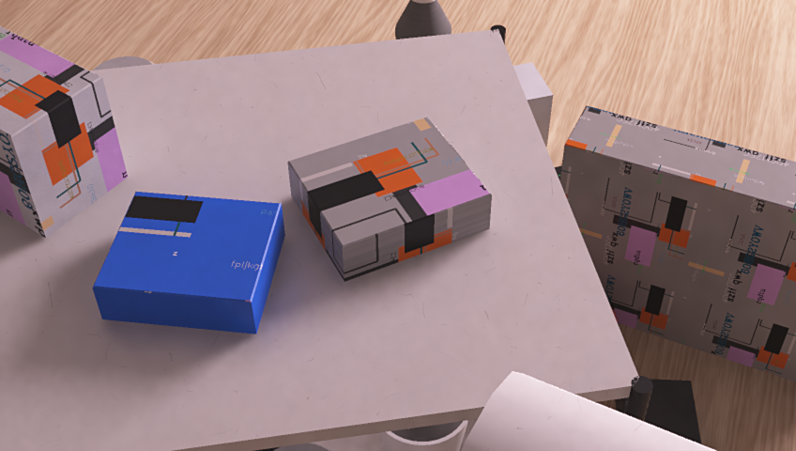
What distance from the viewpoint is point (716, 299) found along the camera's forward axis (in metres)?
0.886

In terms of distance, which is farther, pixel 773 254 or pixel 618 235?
pixel 618 235

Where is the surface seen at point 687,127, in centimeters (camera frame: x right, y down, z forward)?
(31.8, -10.8, 115.7)

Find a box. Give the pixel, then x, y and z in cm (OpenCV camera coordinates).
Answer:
[191,262], at (-10.6, 1.9, 54.1)

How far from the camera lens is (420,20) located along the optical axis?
106.2cm

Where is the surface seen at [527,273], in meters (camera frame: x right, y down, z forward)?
(0.070, 0.026, 0.569)

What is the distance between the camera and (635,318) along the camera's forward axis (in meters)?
0.943

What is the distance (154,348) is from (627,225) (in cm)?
46.8

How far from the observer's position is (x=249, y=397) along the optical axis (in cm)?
51.2

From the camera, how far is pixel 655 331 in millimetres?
943

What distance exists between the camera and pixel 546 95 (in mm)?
1086

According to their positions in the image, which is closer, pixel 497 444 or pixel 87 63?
pixel 497 444

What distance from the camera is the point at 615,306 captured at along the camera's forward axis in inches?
37.22

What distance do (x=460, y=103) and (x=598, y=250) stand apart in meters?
0.287

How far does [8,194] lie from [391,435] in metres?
0.325

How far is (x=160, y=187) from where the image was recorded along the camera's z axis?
0.621 metres

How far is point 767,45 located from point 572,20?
0.770 feet

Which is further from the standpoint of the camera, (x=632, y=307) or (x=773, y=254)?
(x=632, y=307)
